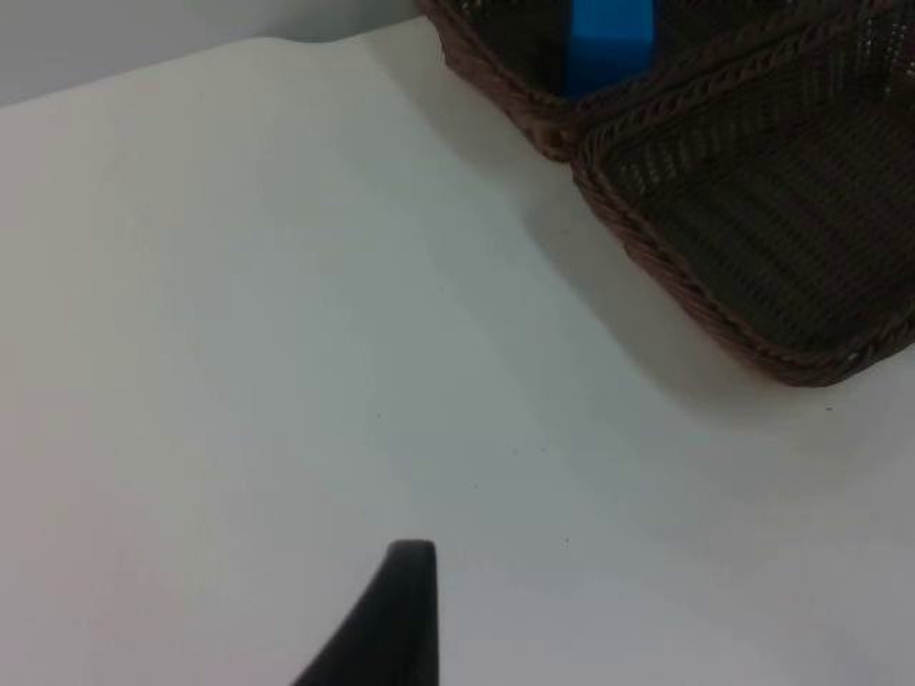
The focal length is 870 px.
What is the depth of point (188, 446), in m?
0.46
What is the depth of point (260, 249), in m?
0.53
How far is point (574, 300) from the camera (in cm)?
50.6
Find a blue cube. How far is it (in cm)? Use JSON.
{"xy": [611, 42], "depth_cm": 52.5}
